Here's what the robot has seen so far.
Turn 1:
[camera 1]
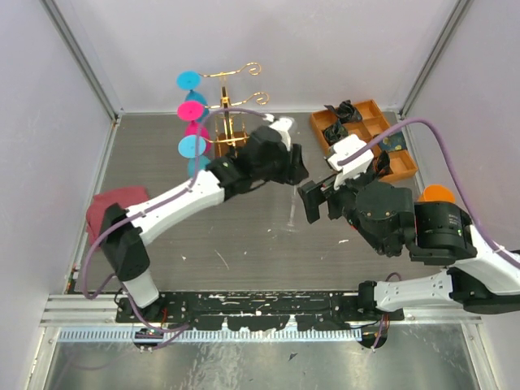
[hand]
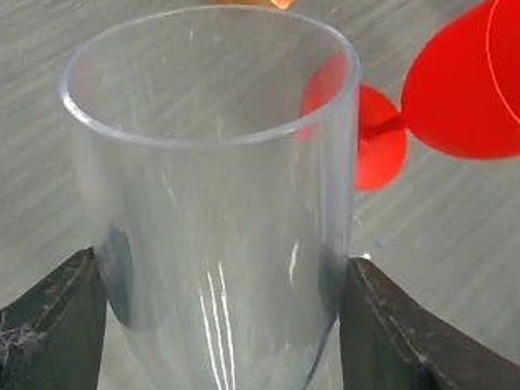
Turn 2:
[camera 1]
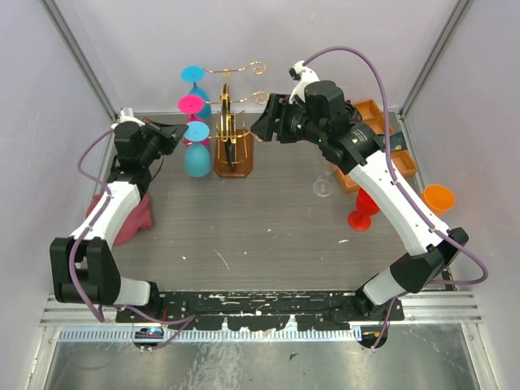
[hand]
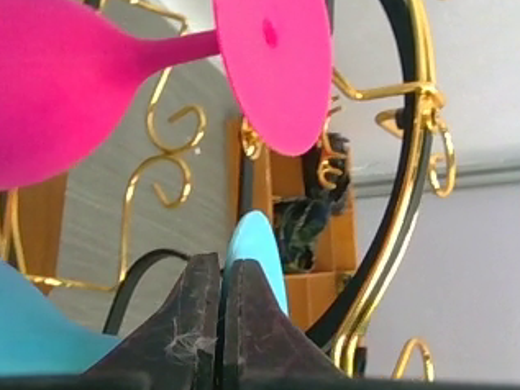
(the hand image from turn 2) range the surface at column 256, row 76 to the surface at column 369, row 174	86.8 cm
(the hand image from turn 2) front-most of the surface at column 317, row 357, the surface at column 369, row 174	the surface at column 317, row 357
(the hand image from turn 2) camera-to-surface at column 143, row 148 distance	57.1 cm
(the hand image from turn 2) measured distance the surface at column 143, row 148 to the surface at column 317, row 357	49.9 cm
